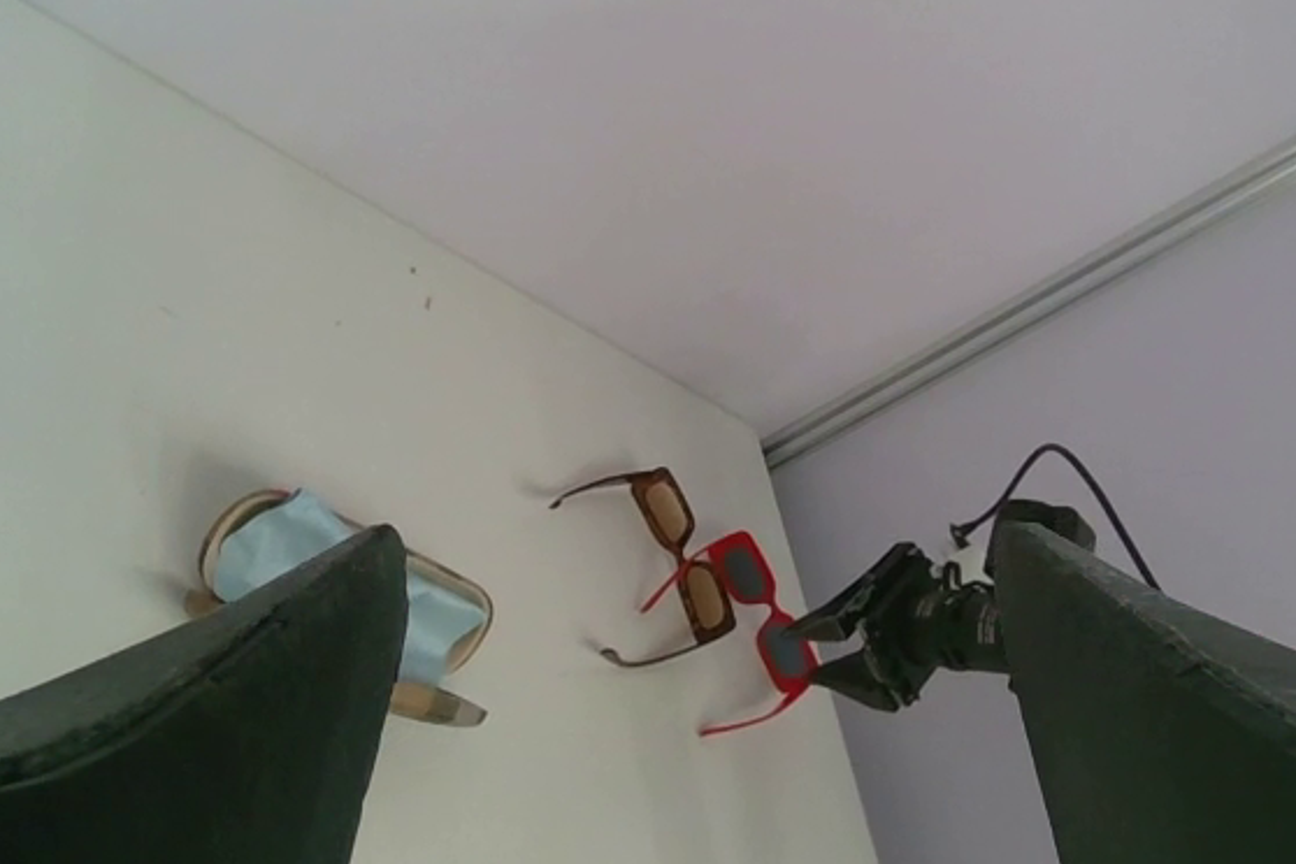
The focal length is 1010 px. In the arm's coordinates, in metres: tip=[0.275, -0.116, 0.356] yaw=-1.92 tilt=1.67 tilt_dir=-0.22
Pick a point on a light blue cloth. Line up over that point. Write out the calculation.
Light blue cloth: at (298, 528)
Going straight down, the gripper lands: below the picture
Offset right in the picture ≈ 0.062 m
Offset up in the picture ≈ 0.227 m
Picture right, in the arm's axes = (cos(yaw), sin(yaw)) = (cos(-1.92), sin(-1.92)) = (-0.342, -0.940)
Picture up, in the arm's axes = (-sin(yaw), cos(yaw)) = (0.940, -0.342)
Move = offset right × picture right + offset up × picture up = 0.062 × (-0.342, -0.940) + 0.227 × (0.940, -0.342) = (0.192, -0.136) m
Goal = tip + move = (0.275, -0.116) + (0.192, -0.136) = (0.467, -0.252) m
Length of the move = √(0.192² + (-0.136)²) = 0.235 m
Lined up already (within 0.02 m)? 0.235 ≥ 0.02, so no
